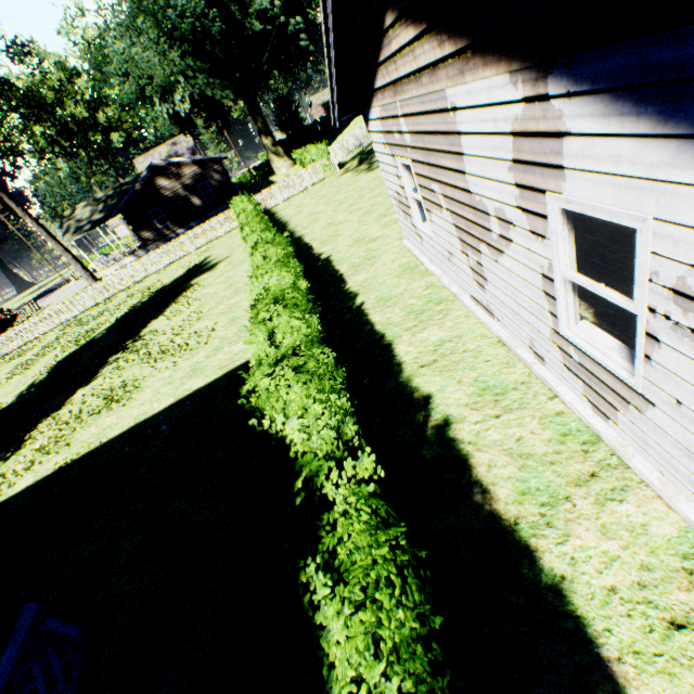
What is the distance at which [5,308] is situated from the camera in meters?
73.8

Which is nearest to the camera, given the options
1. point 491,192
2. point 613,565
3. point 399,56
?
point 613,565

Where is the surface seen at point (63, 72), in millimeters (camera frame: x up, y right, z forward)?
(32381, -33403, 40875)

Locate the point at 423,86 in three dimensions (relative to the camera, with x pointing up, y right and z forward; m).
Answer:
(3.33, 0.98, 4.43)

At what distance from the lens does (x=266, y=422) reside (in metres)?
3.51

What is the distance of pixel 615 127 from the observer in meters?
2.11

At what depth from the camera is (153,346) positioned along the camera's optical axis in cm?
1285

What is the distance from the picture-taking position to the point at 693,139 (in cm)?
173

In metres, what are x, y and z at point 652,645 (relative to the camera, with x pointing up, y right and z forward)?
(-2.24, 2.29, 2.60)

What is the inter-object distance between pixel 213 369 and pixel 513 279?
772 centimetres

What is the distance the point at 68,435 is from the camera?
392 inches

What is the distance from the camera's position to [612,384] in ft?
11.0

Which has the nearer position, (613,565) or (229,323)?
(613,565)

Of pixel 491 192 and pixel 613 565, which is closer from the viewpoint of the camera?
pixel 613 565

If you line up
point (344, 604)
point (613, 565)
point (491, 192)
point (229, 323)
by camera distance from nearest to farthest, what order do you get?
point (344, 604) → point (613, 565) → point (491, 192) → point (229, 323)

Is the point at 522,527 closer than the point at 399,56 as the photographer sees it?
Yes

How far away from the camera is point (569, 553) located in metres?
3.22

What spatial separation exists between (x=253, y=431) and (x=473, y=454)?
2714 mm

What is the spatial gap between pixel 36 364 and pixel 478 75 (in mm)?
24287

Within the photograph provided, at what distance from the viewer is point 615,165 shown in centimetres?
223

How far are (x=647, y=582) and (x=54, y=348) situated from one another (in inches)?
1024

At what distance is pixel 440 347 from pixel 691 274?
417 centimetres

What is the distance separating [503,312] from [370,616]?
4466mm
